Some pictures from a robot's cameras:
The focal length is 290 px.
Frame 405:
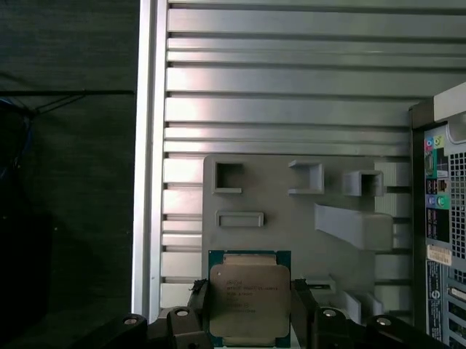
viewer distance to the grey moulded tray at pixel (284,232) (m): 0.36
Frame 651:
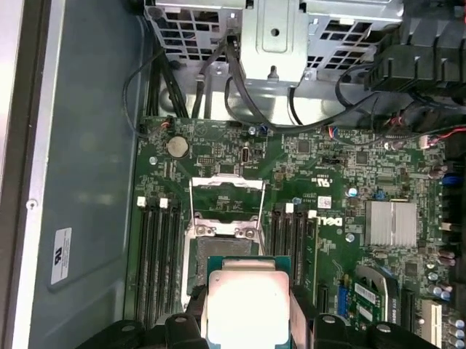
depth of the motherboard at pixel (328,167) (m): 0.28
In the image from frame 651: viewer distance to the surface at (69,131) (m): 0.16
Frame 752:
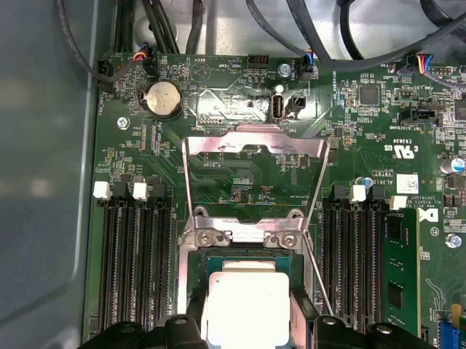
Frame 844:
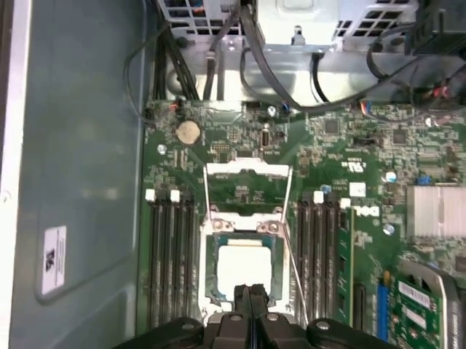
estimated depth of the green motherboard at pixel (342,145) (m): 0.25
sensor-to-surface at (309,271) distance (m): 0.24
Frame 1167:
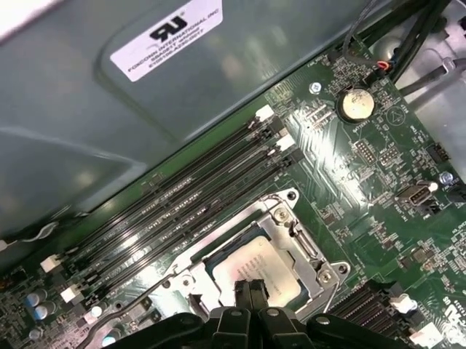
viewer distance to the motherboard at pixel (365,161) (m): 0.18
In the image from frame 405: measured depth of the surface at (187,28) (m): 0.38
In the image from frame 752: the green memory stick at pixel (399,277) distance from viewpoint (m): 0.15
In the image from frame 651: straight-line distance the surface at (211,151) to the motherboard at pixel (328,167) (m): 0.12
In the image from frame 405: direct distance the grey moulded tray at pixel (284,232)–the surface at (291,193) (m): 0.05
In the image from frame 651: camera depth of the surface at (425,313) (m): 0.27
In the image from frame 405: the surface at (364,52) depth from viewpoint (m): 0.38
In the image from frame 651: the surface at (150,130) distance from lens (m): 0.28
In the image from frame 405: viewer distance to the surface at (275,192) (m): 0.36
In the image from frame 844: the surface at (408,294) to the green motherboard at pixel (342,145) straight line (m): 0.12
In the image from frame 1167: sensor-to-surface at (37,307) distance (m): 0.17
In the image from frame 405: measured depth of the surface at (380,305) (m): 0.32
